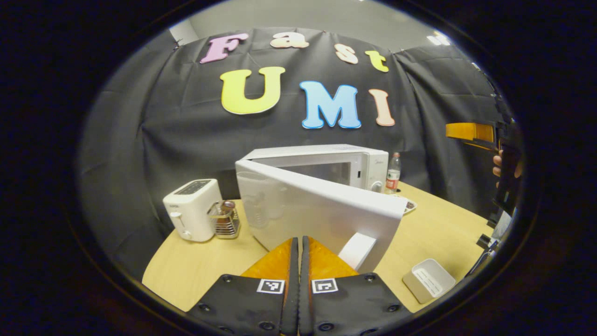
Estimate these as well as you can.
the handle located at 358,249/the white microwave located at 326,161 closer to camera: handle
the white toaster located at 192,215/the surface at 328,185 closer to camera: surface at 328,185
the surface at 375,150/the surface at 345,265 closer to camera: surface at 345,265
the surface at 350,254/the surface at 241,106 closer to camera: surface at 350,254
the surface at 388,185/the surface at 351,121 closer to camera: surface at 388,185
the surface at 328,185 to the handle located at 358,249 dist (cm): 8
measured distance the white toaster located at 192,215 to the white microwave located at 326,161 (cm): 44
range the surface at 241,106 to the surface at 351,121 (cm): 63
